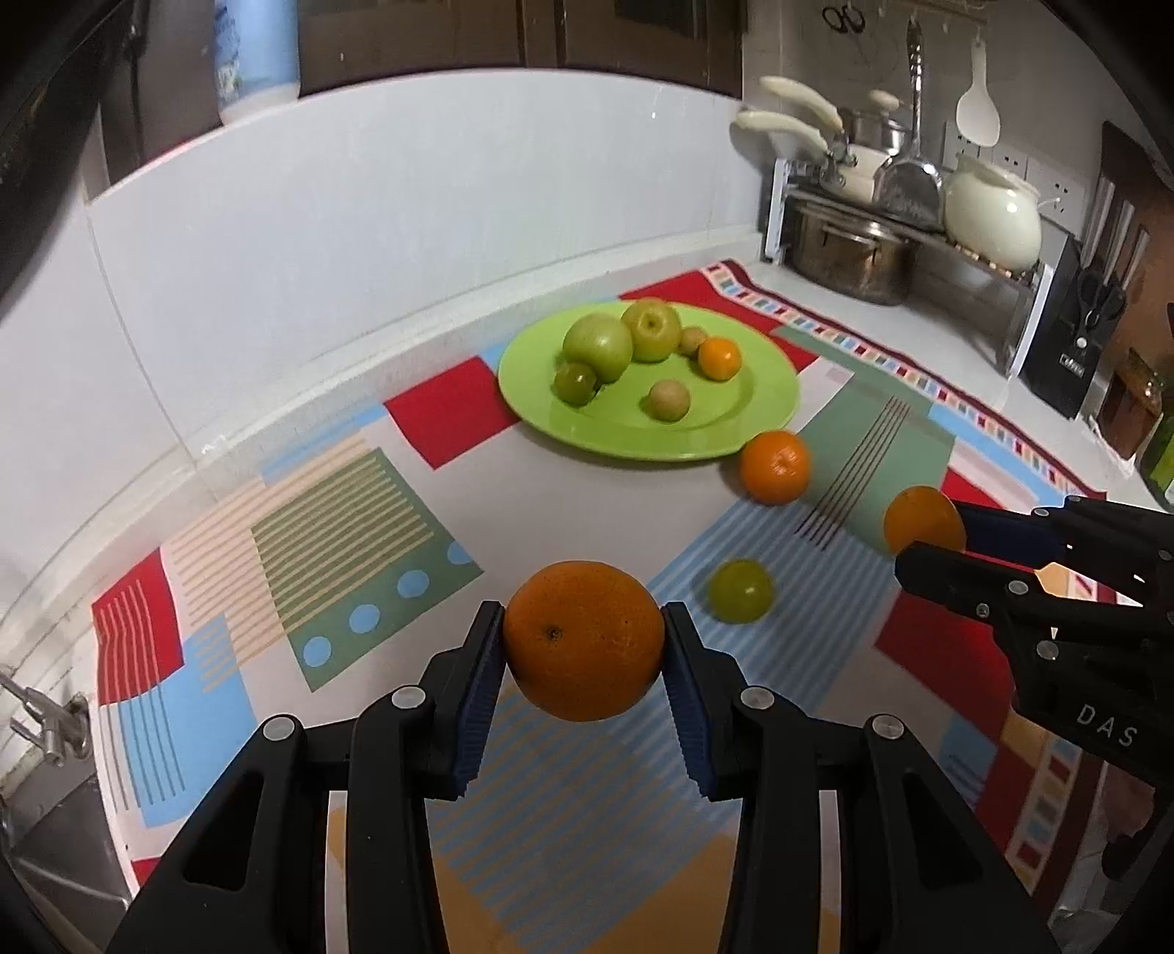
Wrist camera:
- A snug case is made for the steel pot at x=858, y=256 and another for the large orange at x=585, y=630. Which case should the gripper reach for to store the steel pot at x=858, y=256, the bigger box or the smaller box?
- The bigger box.
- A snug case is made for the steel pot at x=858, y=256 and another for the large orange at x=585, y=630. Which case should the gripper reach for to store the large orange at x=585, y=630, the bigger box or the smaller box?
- The smaller box.
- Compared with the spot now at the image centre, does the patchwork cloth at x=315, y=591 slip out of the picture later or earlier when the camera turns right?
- Earlier.
